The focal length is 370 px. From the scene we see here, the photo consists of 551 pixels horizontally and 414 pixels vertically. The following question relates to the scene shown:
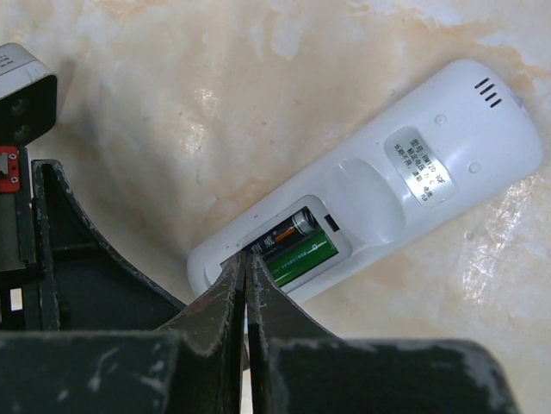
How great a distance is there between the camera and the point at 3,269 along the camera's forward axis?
0.114 meters

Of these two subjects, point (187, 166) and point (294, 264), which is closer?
point (294, 264)

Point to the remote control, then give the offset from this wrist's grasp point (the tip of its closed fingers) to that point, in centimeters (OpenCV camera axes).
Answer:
(409, 181), offset (5.7, -3.0, -1.8)

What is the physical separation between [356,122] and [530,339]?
0.348ft

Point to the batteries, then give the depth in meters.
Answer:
[304, 247], 0.142 meters

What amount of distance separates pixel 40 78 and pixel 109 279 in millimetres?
92

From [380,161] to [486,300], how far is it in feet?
0.230

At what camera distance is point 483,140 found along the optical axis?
12.6 centimetres

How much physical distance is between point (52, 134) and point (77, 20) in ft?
0.195

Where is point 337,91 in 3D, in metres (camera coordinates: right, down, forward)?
(0.024, -0.046, 0.149)

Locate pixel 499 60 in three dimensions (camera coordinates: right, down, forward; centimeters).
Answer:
(7.8, -5.1, 13.3)

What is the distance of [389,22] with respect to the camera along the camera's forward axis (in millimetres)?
140

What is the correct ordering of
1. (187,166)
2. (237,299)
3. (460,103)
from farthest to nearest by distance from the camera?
(187,166)
(460,103)
(237,299)

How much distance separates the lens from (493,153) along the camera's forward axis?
12.6 cm

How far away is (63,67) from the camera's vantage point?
0.600ft

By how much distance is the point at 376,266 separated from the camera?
0.513 ft

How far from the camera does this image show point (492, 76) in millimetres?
129

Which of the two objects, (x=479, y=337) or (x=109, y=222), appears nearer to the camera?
(x=479, y=337)

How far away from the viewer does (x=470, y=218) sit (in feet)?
0.471
